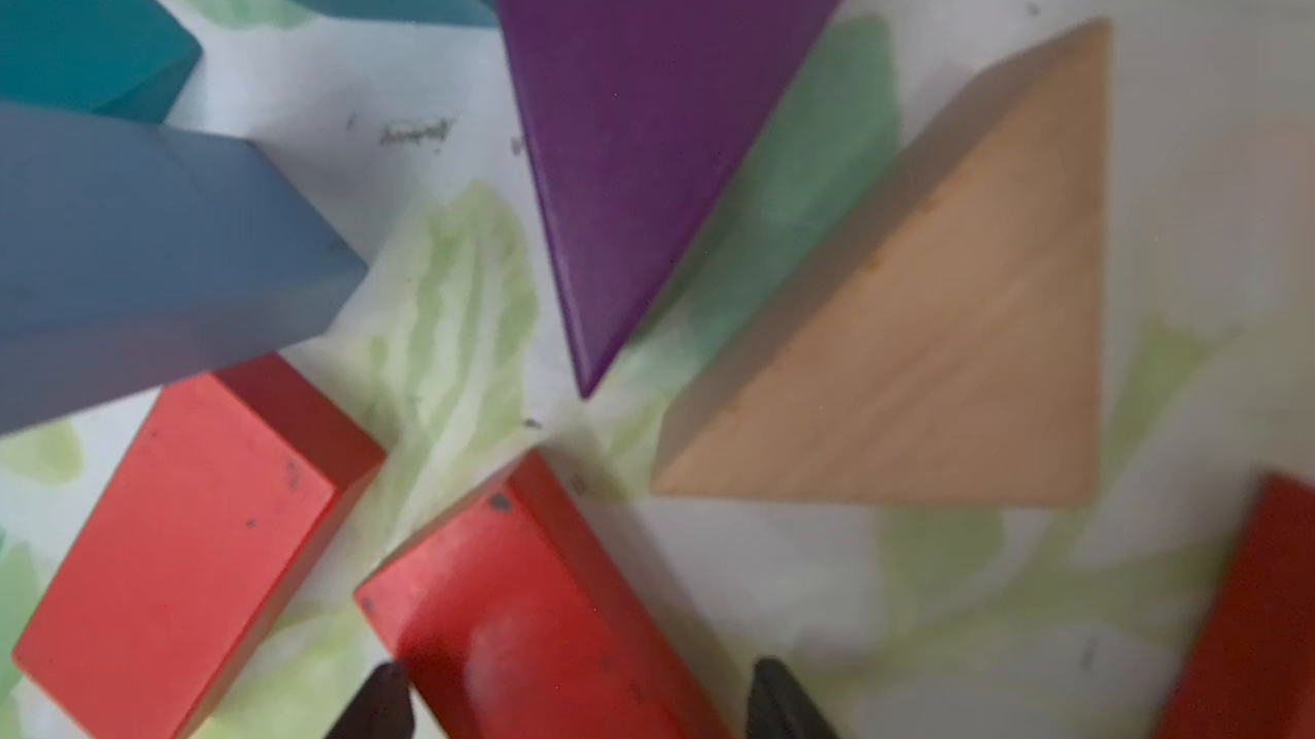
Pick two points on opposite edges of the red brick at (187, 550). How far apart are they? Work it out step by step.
Real size ≈ 6.3 cm
Edge pixels: (72, 717), (305, 381)
Size in pixels = sqrt((305 - 72)^2 + (717 - 381)^2) = 409 px
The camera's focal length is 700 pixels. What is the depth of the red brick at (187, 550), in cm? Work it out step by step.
Distance from the camera = focal length * real size / size in pixels = 700 * 6.3 / 409 = 10.8 cm
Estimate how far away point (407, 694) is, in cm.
9.1
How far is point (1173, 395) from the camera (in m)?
0.09
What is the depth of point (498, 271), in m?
0.10
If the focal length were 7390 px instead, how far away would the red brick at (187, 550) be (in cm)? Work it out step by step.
Distance from the camera = focal length * real size / size in pixels = 7390 * 6.3 / 409 = 113.8 cm
